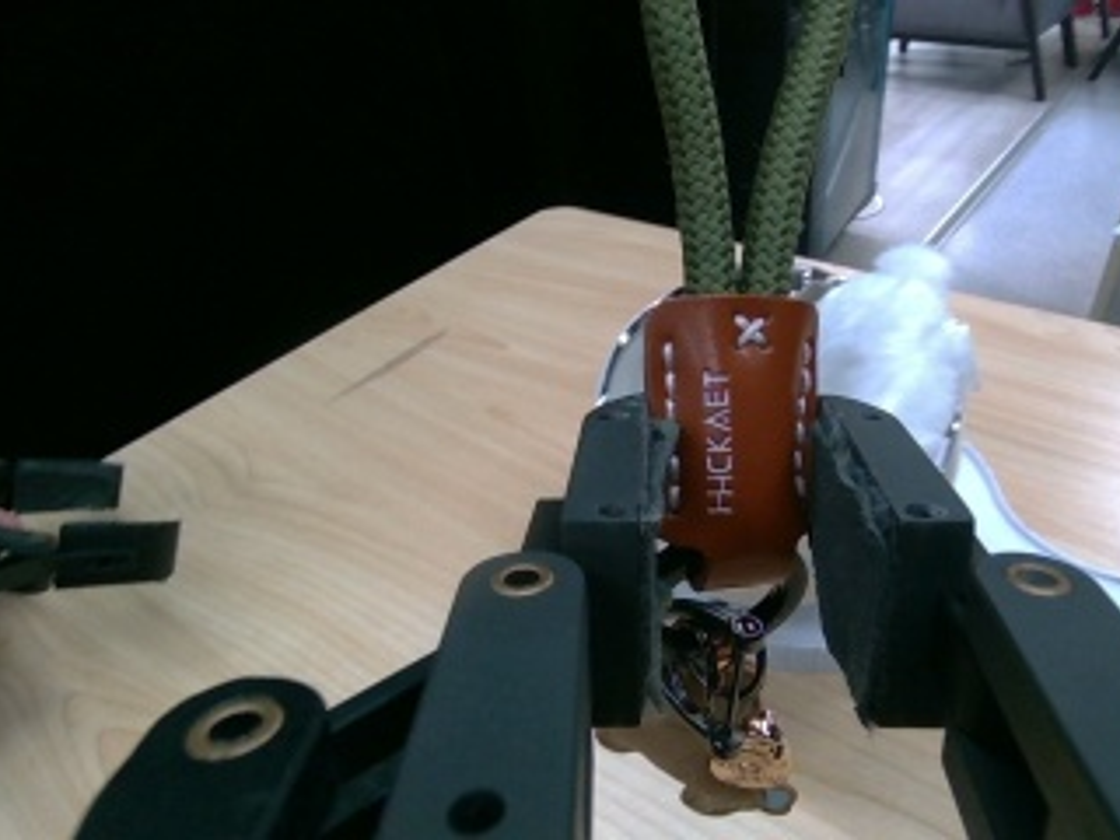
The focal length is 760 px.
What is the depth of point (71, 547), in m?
0.27
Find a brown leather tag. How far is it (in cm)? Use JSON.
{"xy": [729, 341], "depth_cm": 9.0}
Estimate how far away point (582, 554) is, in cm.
7.4
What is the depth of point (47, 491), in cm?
34.0
